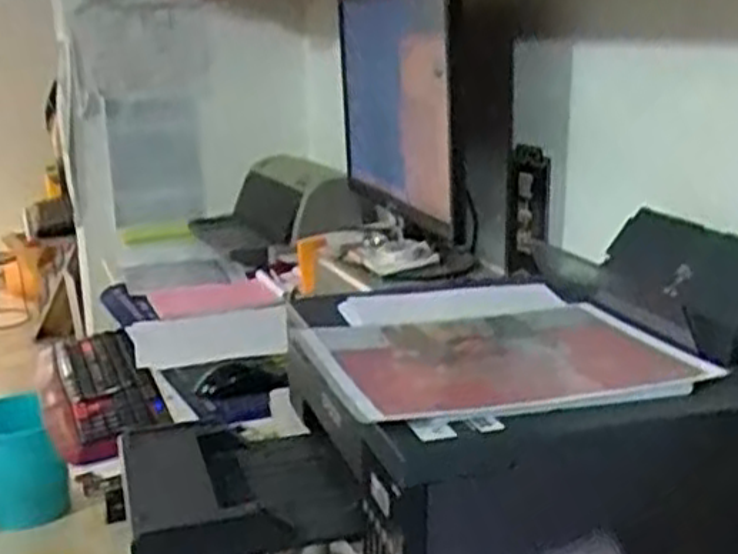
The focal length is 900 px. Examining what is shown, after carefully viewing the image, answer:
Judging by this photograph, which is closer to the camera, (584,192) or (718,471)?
(718,471)

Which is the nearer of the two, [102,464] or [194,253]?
[102,464]

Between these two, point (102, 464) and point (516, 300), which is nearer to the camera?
point (516, 300)

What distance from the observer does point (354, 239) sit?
5.063 feet

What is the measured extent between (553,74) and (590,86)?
0.052m

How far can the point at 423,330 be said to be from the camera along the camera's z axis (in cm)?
86.6

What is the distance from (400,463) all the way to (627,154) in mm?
737

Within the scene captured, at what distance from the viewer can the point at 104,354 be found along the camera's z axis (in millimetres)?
1576

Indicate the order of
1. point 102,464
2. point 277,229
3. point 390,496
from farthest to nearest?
point 277,229 > point 102,464 > point 390,496

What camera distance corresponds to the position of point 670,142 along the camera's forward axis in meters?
1.206

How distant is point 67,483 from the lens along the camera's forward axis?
2289mm

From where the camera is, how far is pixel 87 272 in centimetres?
224.5

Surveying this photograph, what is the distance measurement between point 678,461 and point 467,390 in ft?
0.554

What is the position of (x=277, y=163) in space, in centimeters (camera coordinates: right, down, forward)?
(-20.1, -24.9, 198.9)

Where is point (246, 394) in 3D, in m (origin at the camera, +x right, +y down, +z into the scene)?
(-0.162, 0.155, 1.189)

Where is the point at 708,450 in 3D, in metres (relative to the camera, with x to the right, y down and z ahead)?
(0.258, 0.132, 0.687)

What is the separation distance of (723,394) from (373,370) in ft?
0.912

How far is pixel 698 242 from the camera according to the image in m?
0.909

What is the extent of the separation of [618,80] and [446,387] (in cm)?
64.2

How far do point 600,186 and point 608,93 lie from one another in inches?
4.88

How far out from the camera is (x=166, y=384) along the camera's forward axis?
48.80 inches

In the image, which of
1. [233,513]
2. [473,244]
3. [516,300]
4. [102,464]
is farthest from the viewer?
[473,244]

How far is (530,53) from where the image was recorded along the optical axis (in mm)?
1240
